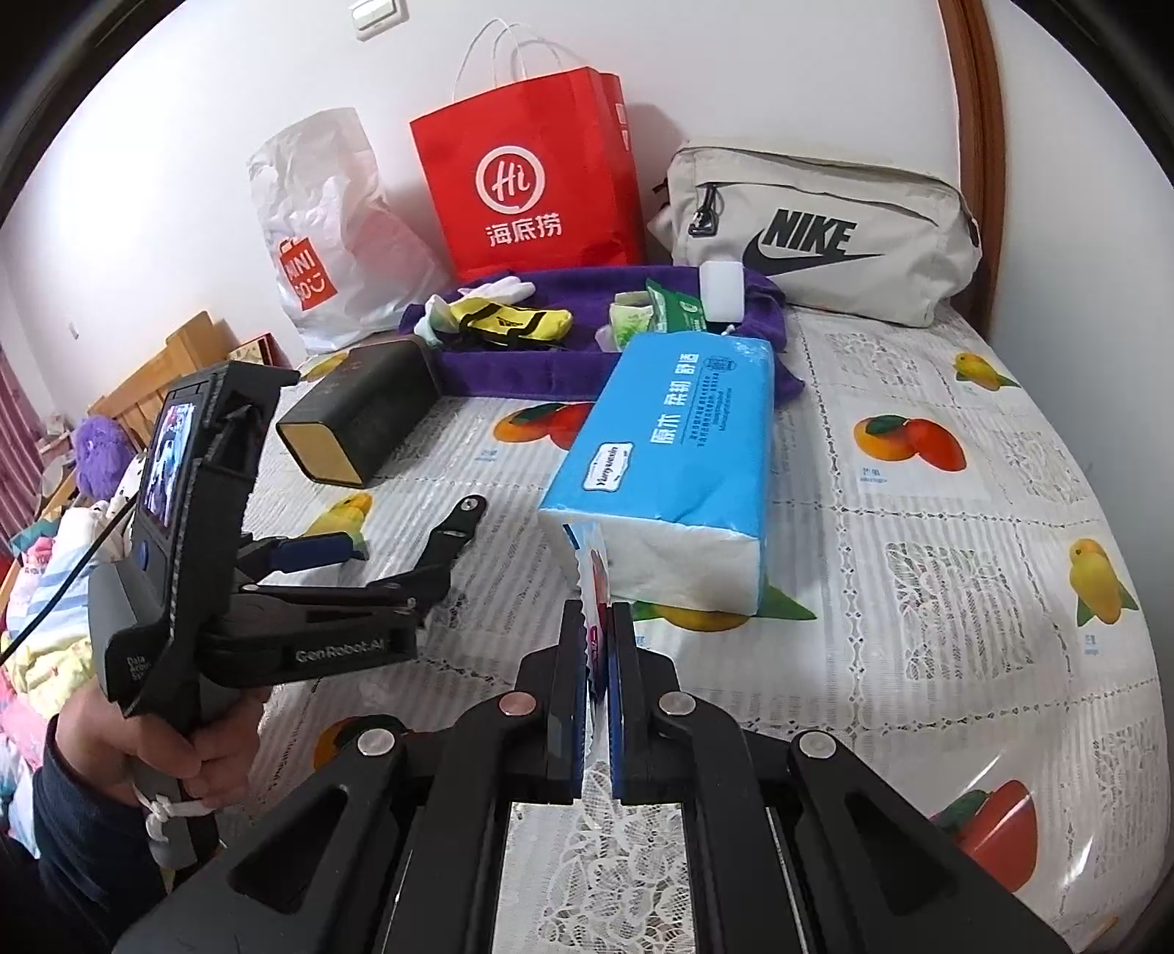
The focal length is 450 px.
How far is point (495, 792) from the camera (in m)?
0.053
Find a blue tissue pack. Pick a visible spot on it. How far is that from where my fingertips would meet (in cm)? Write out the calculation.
Where the fingertips would meet: pixel (600, 623), depth: about 12.9 cm
Blue tissue pack: pixel (666, 461), depth: about 17.8 cm
Forward = object depth - fingertip depth = 17.8 - 12.9 = 4.9 cm
Right of the fingertips: about 2.7 cm
Down from the fingertips: about -5.1 cm
Total distance = sqrt(forward^2 + right^2 + down^2) = sqrt(4.9^2 + 2.7^2 + (-5.1)^2) = 7.6 cm
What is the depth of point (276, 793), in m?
0.143
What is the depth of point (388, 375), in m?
0.307
